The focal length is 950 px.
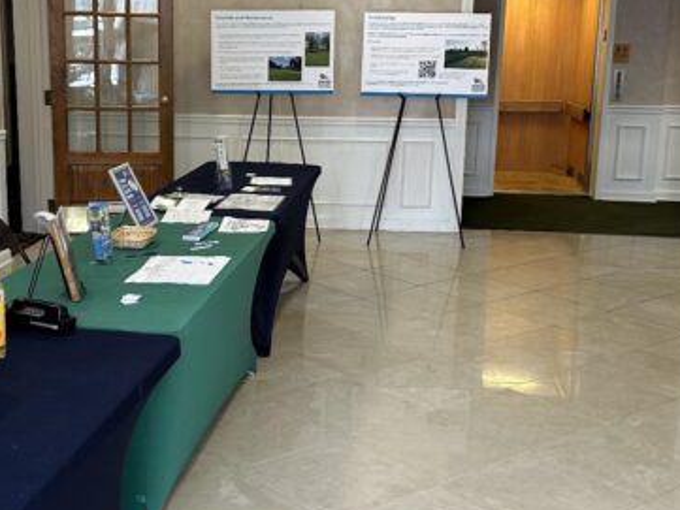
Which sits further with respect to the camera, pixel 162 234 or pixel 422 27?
pixel 422 27

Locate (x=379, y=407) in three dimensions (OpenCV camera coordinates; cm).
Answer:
(16, 65, 409)

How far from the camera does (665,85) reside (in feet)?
30.2

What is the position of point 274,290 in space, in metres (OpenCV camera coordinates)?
(-0.32, 0.17, 4.55)

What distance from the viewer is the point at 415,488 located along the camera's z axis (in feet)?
11.1

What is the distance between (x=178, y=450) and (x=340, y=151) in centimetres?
496

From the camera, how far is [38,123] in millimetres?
7202

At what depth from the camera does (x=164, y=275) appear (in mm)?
3185

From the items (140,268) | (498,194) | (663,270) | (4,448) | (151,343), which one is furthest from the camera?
(498,194)

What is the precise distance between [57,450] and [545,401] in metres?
2.84

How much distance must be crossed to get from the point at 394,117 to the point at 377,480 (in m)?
4.56

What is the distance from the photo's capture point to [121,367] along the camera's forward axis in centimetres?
229

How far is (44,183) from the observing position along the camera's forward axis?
7.35 meters

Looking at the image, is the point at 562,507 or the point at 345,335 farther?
the point at 345,335

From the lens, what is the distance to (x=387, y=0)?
7.34 meters

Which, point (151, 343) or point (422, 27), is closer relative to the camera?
point (151, 343)

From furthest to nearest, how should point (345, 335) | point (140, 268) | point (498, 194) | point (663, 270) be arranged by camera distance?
point (498, 194), point (663, 270), point (345, 335), point (140, 268)

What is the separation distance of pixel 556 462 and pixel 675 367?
1.38 meters

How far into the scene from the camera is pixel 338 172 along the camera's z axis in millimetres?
7691

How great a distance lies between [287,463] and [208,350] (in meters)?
0.62

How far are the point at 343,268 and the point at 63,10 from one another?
276 centimetres

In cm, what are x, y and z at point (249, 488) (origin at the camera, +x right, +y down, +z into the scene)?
(-32, 81, 331)

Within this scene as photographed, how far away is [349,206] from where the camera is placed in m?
7.76
